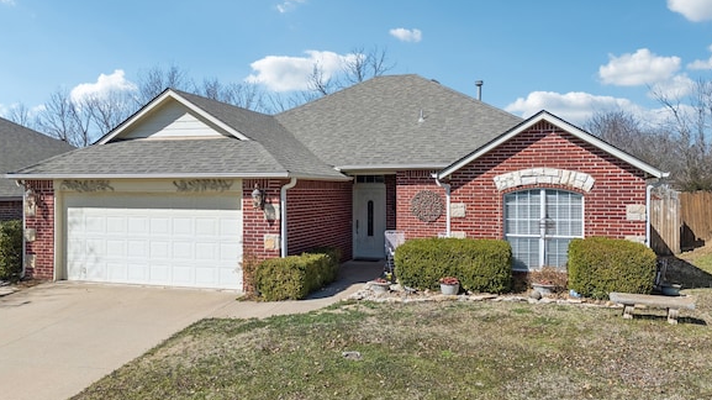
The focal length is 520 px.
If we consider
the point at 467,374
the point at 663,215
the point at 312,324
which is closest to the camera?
the point at 467,374

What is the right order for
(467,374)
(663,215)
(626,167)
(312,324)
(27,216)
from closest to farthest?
(467,374)
(312,324)
(626,167)
(27,216)
(663,215)

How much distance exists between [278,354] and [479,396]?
8.73 ft

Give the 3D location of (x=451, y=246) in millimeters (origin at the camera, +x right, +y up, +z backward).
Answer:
(1926, -939, -10564)

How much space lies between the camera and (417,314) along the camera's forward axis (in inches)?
346

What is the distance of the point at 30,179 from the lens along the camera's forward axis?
12.3 metres

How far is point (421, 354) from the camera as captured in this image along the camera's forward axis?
6.67m

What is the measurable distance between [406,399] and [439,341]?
6.52ft

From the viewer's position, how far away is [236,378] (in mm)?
6009

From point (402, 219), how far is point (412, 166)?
1.35m

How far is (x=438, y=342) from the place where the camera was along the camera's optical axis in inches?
283

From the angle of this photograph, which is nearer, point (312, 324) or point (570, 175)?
point (312, 324)

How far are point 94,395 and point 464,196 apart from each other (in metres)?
8.08

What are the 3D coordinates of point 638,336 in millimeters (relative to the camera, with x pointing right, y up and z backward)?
(4001, -1931, -7445)

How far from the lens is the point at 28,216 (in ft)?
40.9

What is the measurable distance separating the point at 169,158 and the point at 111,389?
278 inches

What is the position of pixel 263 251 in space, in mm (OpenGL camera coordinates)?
(-1969, -1087, -10961)

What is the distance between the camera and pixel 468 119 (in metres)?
15.6

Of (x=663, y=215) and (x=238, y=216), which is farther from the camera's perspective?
(x=663, y=215)

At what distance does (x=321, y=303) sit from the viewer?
997 cm

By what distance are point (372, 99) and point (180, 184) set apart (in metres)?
8.51

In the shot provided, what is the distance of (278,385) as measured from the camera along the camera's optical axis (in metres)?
5.75
